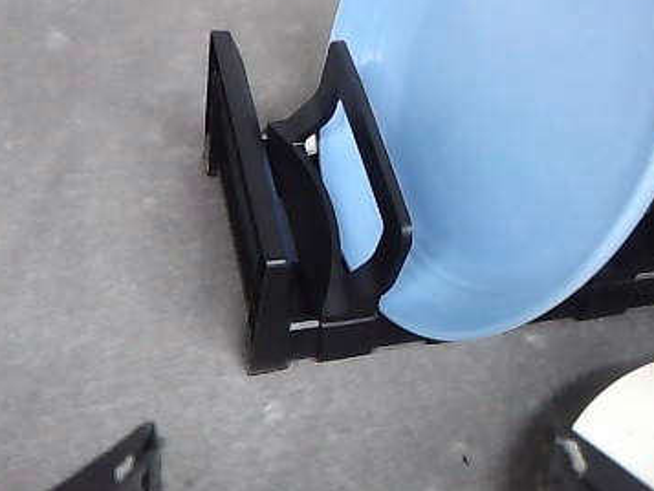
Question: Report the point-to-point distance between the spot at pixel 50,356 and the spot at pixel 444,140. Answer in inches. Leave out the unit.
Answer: 7

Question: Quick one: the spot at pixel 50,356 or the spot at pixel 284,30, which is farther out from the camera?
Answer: spot at pixel 284,30

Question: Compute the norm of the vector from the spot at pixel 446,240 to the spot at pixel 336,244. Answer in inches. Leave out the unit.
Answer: 2

